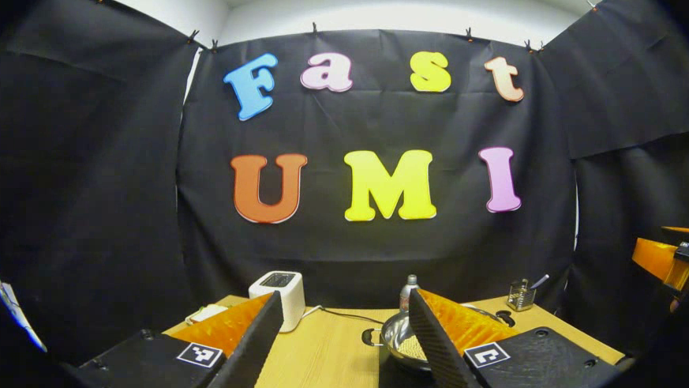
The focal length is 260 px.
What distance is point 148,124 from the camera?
81.5 centimetres

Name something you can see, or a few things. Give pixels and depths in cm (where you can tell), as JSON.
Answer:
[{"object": "shiny round steel pot", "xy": [399, 337]}, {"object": "white toaster", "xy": [293, 302], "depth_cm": 65.7}]

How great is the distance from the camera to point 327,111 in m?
0.99

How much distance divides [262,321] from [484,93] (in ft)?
4.04

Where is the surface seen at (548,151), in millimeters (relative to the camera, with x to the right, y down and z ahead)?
(894, -205, 826)

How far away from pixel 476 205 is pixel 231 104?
3.813ft

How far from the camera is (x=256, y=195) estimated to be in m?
0.95

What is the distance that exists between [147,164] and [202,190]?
0.938 ft

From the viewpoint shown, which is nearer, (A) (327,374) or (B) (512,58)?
(A) (327,374)

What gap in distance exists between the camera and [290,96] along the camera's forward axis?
1.01m

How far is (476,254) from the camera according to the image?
863 millimetres

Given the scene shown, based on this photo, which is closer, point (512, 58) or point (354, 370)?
point (354, 370)

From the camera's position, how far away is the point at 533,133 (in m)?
0.86

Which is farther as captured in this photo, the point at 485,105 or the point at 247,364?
the point at 485,105

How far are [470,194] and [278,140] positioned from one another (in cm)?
80.8

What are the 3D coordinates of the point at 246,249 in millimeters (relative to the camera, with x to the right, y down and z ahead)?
(-392, 252, 937)

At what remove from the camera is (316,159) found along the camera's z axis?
38.38 inches

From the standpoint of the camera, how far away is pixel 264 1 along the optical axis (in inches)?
54.18
